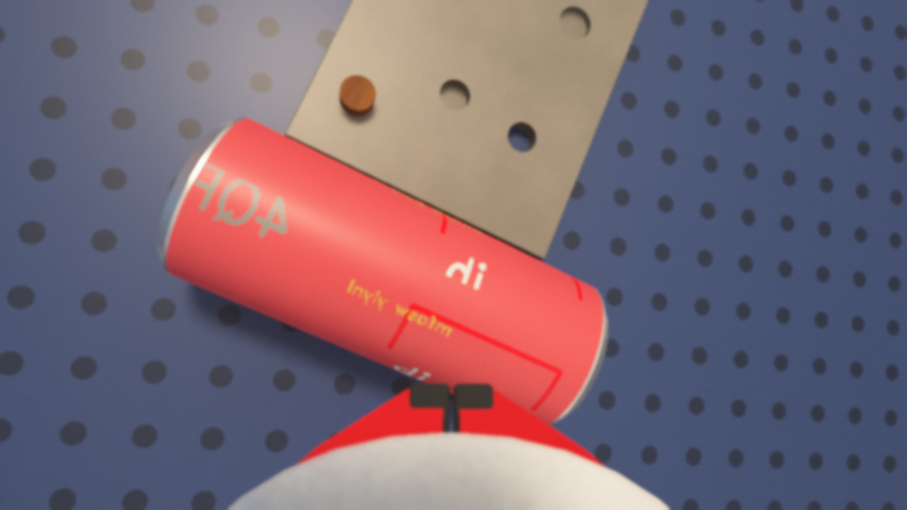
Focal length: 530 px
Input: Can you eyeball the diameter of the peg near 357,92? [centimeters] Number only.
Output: 1.3
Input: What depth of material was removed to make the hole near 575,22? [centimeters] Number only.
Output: 0.4
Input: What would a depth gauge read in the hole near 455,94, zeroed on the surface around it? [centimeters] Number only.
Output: 0.6
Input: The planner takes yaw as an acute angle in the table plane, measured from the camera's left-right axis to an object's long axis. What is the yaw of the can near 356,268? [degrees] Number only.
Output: 24
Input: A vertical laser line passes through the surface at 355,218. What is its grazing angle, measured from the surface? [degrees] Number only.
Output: 70
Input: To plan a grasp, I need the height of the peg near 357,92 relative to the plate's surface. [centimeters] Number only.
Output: 0.7
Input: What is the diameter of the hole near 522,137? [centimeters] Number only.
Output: 1.2
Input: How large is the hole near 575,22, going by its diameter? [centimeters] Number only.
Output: 1.4
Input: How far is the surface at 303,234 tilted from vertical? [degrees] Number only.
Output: 88
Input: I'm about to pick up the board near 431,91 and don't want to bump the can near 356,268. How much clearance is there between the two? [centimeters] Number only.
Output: 1.0
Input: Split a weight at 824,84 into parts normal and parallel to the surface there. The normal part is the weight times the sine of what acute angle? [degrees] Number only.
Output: 90
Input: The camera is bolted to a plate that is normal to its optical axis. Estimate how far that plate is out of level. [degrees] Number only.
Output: 14
